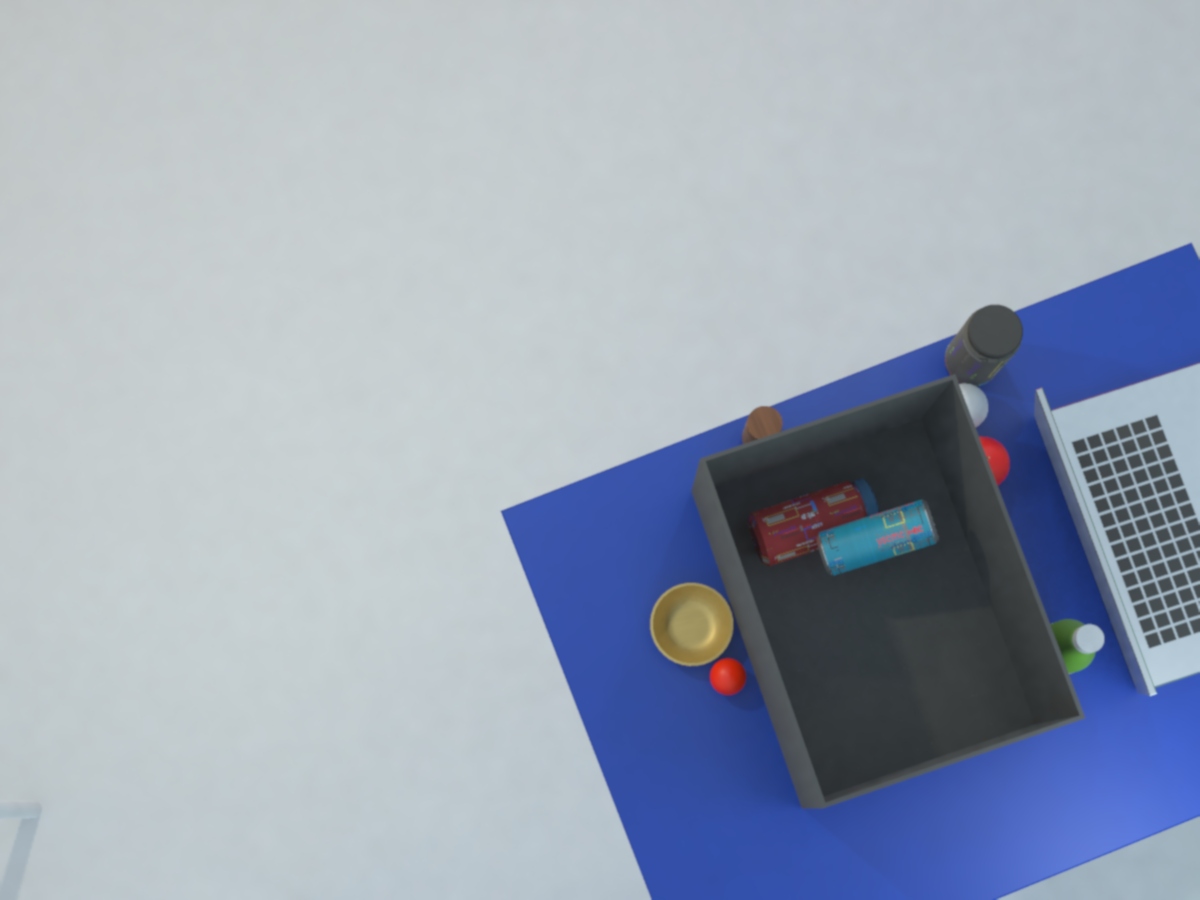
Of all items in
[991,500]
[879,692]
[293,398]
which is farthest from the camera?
[293,398]

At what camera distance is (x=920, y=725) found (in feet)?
7.395

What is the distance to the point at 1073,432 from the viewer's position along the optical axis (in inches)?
90.93

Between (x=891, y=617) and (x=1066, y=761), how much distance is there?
265mm

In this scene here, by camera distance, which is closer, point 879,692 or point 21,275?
point 879,692

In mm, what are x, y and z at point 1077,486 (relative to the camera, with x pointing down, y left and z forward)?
(40, -524, 2084)

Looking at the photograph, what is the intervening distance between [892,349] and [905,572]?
1.009 m

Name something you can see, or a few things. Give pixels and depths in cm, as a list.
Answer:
- jar (808, 518): 223.3 cm

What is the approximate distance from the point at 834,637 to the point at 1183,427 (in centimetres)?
49.9

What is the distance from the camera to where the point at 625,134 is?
330.9 cm

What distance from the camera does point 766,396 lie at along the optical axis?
10.572 ft

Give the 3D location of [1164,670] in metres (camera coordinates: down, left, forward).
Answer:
(0.262, -0.671, 2.256)

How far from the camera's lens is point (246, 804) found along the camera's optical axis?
3.100 metres

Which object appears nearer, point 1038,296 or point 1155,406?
point 1155,406

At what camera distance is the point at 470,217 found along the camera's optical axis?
129.23 inches

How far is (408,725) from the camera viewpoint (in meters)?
3.122

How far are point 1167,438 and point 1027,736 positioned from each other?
48.0cm

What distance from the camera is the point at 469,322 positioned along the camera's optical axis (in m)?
3.248
